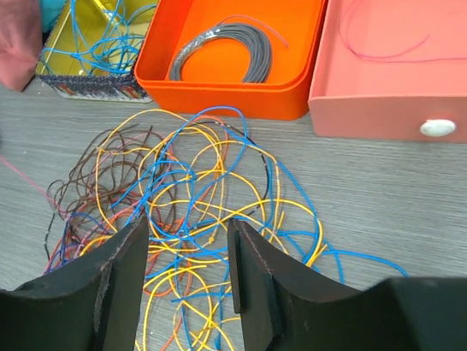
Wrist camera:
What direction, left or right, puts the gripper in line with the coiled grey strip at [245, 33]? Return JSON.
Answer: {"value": "right"}
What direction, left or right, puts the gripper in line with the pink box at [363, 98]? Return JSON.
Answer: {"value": "right"}
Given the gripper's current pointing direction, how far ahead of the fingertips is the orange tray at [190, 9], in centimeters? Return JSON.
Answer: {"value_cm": 38.2}
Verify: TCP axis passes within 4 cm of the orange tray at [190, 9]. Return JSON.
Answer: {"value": false}
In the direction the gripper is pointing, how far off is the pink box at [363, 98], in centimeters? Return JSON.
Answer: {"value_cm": 12.8}
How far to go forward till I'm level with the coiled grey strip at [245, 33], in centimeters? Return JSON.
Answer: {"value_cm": 30.4}
